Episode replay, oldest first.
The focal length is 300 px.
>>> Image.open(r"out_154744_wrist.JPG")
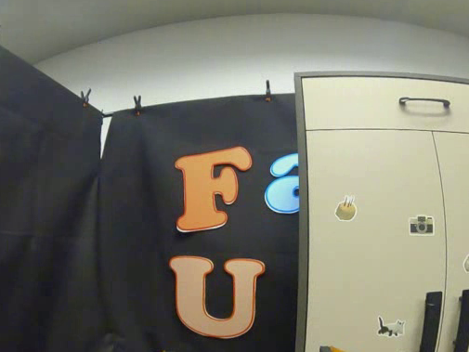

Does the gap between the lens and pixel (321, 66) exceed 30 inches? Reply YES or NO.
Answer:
YES
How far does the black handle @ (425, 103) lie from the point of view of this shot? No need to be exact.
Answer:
The black handle @ (425, 103) sits 21 inches from the camera.
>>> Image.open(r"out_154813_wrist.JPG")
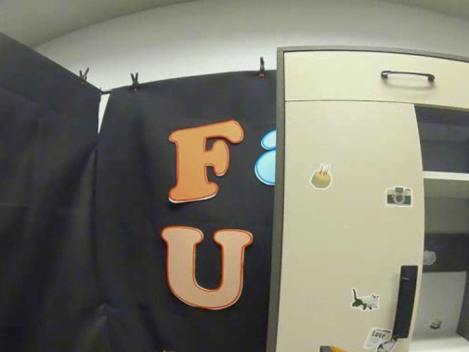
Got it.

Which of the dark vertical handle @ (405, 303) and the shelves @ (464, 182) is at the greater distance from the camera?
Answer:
In this photo, of the dark vertical handle @ (405, 303) and the shelves @ (464, 182), the more distant one is the shelves.
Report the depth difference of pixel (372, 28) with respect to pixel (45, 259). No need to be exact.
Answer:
The extra depth of pixel (372, 28) over pixel (45, 259) is 35 inches.
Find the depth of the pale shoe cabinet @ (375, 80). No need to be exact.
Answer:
From the viewpoint of this photo, the pale shoe cabinet @ (375, 80) is 21 inches away.
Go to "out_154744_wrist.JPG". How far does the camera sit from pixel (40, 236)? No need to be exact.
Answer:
Pixel (40, 236) appears at a camera distance of 29 inches.
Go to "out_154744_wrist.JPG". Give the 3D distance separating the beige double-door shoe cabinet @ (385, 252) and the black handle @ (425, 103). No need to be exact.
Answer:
A straight line from the beige double-door shoe cabinet @ (385, 252) to the black handle @ (425, 103) would be 15 inches long.
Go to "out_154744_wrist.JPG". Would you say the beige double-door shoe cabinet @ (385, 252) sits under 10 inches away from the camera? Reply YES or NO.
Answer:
NO
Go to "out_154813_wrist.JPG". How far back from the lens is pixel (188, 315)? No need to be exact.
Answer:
Relative to the camera, pixel (188, 315) sits at a depth of 39 inches.
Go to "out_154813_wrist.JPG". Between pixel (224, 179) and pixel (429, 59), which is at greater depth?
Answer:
Out of pixel (224, 179) and pixel (429, 59), the one further from the camera is pixel (224, 179).
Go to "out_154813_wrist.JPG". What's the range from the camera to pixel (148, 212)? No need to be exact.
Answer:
The camera is separated from pixel (148, 212) by 44 inches.
